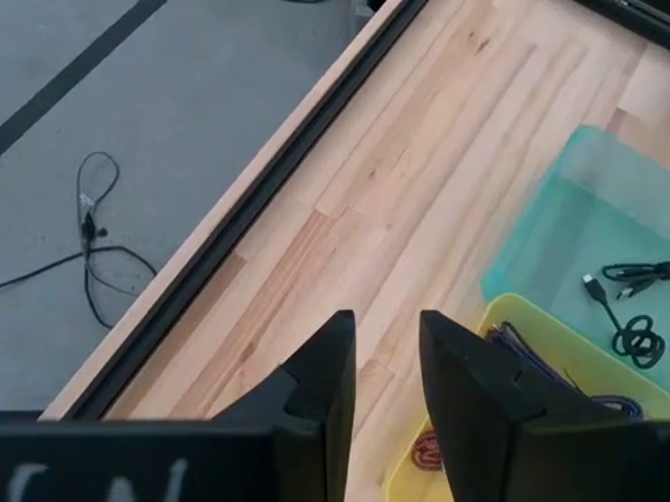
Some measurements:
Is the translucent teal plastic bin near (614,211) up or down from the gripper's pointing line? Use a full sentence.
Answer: For pointing at the translucent teal plastic bin near (614,211), the required vertical shift in the gripper's frame is down.
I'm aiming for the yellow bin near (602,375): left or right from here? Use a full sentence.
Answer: To reach the yellow bin near (602,375), the hand has to go right.
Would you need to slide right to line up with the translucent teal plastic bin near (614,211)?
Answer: Yes.
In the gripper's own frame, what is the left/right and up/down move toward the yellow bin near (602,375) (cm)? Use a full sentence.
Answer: The sideways and vertical offset from the gripper's axis to the yellow bin near (602,375) is 19.3 centimetres to the right and 16.0 centimetres down.
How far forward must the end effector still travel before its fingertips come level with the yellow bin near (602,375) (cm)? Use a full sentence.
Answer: Along the tool axis, the yellow bin near (602,375) sits beyond the tool tip by 21.2 centimetres.
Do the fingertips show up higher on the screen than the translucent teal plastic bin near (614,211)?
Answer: No.
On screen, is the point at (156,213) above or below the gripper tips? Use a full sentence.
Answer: In the shot, the point at (156,213) is above the gripper tips.
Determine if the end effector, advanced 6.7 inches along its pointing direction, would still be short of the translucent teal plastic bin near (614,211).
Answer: Yes.
